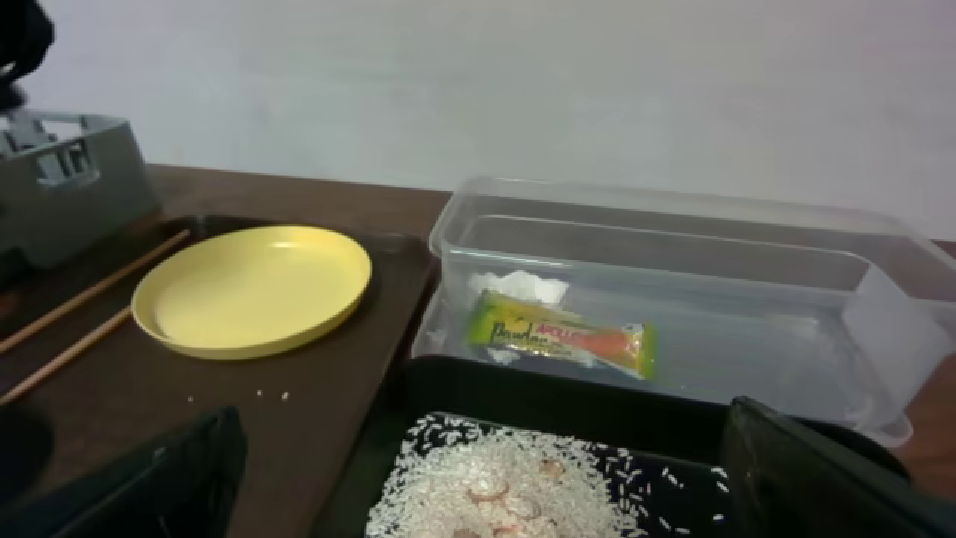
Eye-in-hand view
how far is the black tray seen at [665, 426] off the gripper centerline, left or right? Report lengths in cm. Roughly is fine. Just the number. Use signs: + is left.
-11
Q: lateral offset of the yellow plate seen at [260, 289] from the end effector's fingertips. Report lengths in cm. Roughly is fine. Just the number. Count left as positive.
19
With 30 centimetres more along my pointing direction, would I still be short of the black tray seen at [665, 426]? Answer yes or no.
no
How far ahead, along the approach direction, is the yellow plate from the gripper fingers? Report lengths in cm. Roughly is fine. Just the number.
30
